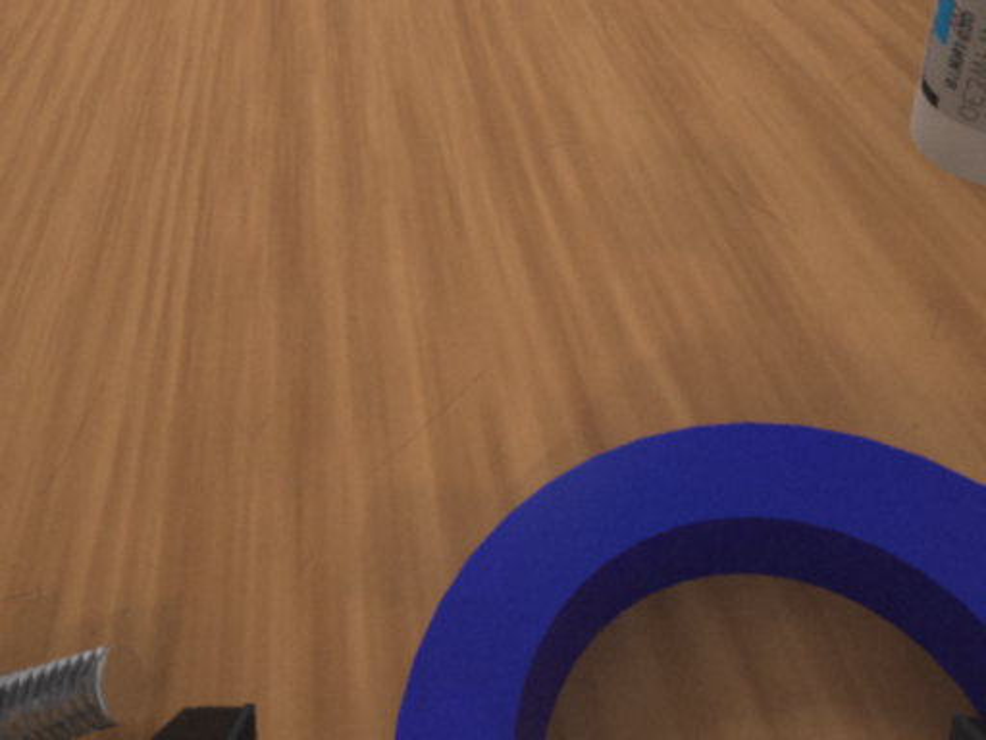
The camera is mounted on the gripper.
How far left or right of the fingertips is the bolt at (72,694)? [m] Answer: Just about 0.096 meters to the left.
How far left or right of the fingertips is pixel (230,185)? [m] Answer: Just about 0.114 meters to the left.
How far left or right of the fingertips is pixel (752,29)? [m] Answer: Just about 0.073 meters to the right.
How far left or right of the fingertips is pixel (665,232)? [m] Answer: Just about 0.032 meters to the right.
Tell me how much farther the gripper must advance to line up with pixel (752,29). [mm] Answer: Roughly 196 millimeters.
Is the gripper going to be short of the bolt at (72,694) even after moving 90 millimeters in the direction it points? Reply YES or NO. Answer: NO
